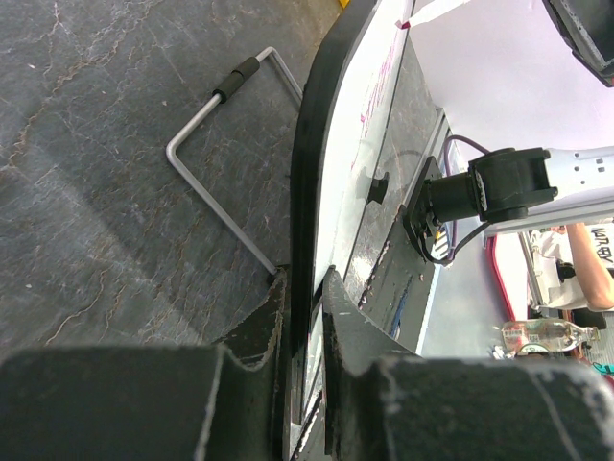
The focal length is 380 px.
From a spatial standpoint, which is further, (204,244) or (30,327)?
(204,244)

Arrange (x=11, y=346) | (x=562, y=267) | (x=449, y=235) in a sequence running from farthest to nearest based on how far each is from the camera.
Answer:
(x=562, y=267) → (x=449, y=235) → (x=11, y=346)

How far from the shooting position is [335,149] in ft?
0.327

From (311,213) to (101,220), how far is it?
124 millimetres

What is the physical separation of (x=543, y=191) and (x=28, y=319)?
481mm

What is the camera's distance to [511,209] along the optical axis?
45.1cm

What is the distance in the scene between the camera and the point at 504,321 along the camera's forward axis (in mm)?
849

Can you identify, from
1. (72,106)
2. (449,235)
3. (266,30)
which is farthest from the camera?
(449,235)

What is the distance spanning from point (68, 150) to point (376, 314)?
0.953 feet

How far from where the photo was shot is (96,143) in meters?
0.174

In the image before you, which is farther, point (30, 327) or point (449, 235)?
point (449, 235)

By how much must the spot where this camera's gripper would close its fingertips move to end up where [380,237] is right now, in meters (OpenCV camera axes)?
(0.075, -0.013, 0.259)

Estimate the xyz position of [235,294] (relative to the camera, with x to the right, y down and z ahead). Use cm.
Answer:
(-4.7, 3.8, 22.7)

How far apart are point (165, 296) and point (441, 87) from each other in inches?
27.44

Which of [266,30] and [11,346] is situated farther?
[266,30]

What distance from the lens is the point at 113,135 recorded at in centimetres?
18.1

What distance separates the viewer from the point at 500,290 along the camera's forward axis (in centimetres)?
85.4

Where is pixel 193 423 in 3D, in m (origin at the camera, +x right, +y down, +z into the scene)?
(-0.010, 0.016, 0.032)

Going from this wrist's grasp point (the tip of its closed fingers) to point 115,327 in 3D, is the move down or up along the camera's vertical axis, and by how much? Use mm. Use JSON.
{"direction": "down", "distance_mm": 24}

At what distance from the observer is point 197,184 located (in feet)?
0.709

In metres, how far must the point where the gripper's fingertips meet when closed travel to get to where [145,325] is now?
0.086

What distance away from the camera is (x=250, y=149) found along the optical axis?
0.261 meters

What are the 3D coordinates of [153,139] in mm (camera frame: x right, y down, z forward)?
(-85, -49, 199)

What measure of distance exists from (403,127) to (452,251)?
0.640 ft

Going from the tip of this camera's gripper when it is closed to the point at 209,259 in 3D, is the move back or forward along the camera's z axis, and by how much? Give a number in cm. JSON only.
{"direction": "forward", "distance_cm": 6.6}

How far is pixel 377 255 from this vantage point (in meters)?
0.395

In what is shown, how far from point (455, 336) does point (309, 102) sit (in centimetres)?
54.0
